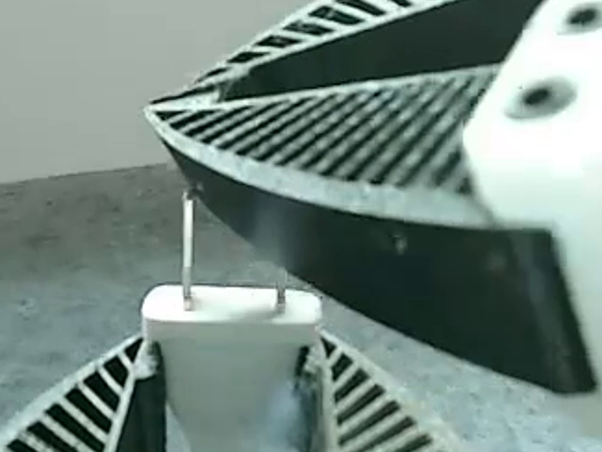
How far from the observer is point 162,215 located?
497 mm

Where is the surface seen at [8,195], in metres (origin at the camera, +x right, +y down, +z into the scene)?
(-0.177, -0.019, 0.493)

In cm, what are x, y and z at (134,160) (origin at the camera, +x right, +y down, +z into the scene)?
(-10.2, -4.0, 50.6)

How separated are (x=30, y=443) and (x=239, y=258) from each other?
38.3 centimetres

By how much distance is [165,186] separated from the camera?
52.5 centimetres

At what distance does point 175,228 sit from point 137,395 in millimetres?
374

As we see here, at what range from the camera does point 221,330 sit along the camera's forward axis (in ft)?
0.40

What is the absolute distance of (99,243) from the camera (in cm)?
45.5

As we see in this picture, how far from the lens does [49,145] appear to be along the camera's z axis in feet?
1.55

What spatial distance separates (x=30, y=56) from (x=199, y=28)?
0.10 metres

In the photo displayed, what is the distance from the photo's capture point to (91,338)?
0.37 m

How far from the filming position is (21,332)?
36.8 cm

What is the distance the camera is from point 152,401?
0.12 meters

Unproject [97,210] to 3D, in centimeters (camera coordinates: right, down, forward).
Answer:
(-12.2, -1.0, 49.3)

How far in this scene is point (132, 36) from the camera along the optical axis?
468mm

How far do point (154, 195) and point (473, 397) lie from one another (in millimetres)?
246
